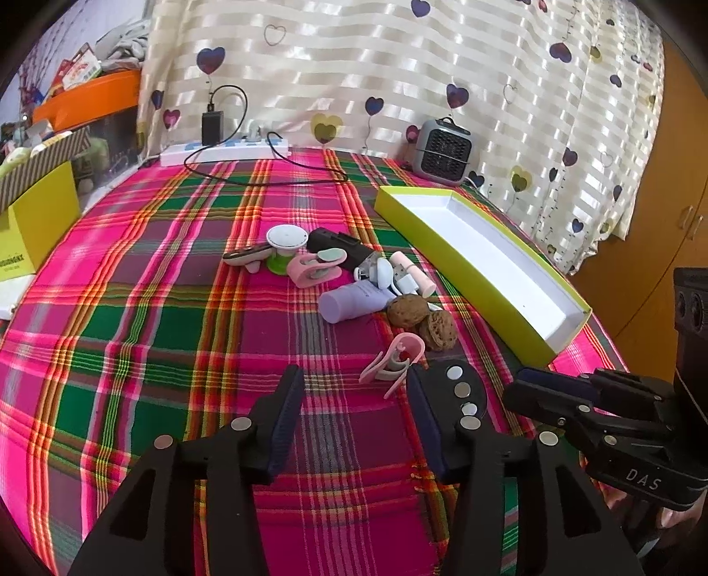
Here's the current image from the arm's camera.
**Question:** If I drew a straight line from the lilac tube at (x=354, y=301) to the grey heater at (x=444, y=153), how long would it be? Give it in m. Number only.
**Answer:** 0.451

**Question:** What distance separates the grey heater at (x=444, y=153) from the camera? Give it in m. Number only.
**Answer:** 0.471

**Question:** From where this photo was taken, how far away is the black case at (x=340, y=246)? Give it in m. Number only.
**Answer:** 0.235

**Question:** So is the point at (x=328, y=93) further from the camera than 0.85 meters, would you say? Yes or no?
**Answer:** no

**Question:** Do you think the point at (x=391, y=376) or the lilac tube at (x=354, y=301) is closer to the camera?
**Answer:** point at (x=391, y=376)

